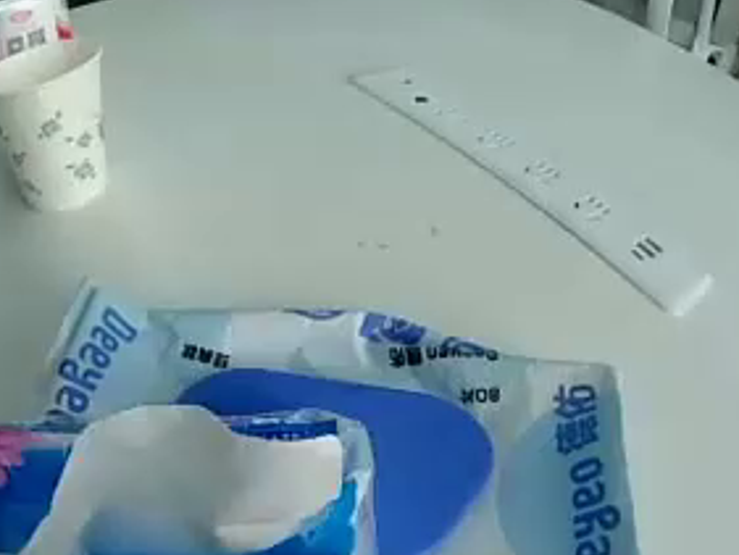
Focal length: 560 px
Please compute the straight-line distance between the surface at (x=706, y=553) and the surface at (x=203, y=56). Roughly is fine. 0.52 m
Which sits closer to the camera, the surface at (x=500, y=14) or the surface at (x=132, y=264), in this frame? the surface at (x=132, y=264)
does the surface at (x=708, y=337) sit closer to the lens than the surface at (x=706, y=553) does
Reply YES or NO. NO
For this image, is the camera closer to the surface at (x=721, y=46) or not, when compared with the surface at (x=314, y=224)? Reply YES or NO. NO
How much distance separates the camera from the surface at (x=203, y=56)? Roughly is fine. 0.47 m
